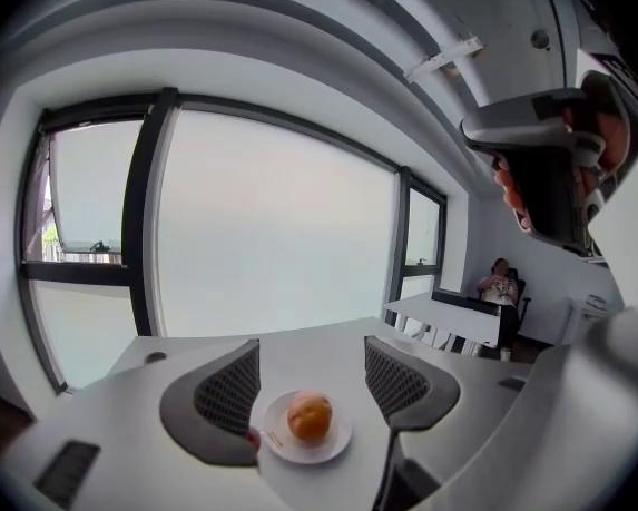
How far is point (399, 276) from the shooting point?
1308 millimetres

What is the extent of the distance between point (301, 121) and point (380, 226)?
900 millimetres

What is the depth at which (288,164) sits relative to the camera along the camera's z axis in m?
0.848

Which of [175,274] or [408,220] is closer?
[175,274]

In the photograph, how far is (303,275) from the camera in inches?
38.50

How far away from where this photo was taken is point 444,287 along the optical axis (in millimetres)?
1685

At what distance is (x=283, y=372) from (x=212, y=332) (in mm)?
610

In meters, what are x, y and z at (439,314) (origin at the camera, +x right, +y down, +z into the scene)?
(0.670, 0.326, 0.799)

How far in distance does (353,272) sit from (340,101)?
1.013m

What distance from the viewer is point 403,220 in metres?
1.264

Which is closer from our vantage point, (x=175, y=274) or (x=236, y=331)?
(x=175, y=274)

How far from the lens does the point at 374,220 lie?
1222mm

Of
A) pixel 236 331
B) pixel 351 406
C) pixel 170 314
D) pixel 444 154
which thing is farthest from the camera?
pixel 444 154

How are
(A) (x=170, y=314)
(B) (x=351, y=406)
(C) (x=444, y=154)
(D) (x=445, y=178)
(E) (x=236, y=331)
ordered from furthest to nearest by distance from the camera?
(D) (x=445, y=178), (C) (x=444, y=154), (E) (x=236, y=331), (A) (x=170, y=314), (B) (x=351, y=406)

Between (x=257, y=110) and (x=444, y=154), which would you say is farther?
(x=444, y=154)

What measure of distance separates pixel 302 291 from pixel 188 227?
0.692m

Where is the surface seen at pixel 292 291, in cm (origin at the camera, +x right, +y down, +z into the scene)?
(-15.5, 20.8, 95.4)

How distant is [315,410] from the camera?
0.219 meters

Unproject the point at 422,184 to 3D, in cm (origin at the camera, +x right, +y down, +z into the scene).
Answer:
(95.9, -65.8, 136.0)

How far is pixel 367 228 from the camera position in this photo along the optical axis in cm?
119.4

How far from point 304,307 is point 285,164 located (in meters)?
0.845

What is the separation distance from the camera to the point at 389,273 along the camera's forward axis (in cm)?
136.7

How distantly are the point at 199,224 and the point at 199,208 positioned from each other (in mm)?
73
